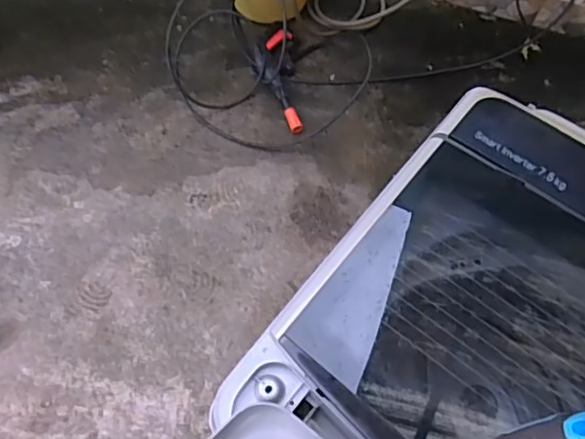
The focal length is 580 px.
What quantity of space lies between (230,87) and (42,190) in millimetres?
614

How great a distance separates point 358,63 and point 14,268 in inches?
45.52

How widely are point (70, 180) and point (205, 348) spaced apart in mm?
624

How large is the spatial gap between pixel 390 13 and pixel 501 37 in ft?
1.189

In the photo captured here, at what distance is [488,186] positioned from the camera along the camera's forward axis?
2.098 ft

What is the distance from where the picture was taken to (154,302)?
57.51 inches

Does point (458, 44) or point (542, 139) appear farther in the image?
point (458, 44)

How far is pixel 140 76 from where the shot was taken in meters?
1.761

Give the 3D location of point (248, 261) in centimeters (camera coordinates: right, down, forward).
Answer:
(-11.6, 10.9, 151.1)

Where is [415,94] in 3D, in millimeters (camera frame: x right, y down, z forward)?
(368, -373, 1722)

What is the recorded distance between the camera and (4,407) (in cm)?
134.8

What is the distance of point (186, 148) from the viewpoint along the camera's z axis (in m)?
1.649

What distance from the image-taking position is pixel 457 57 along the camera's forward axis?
182.9cm

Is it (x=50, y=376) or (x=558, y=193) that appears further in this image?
(x=50, y=376)

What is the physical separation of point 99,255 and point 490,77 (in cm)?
128.2

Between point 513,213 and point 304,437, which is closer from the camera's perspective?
point 304,437

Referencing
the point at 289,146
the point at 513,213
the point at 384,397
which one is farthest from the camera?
the point at 289,146

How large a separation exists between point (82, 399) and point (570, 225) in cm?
116.0

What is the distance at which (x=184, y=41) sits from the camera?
1756 millimetres

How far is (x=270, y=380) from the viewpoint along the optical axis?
577 millimetres

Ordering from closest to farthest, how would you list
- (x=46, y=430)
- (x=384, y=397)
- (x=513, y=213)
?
(x=384, y=397), (x=513, y=213), (x=46, y=430)

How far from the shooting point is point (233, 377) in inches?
22.74

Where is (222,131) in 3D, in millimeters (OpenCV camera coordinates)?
(-204, -257, 1672)
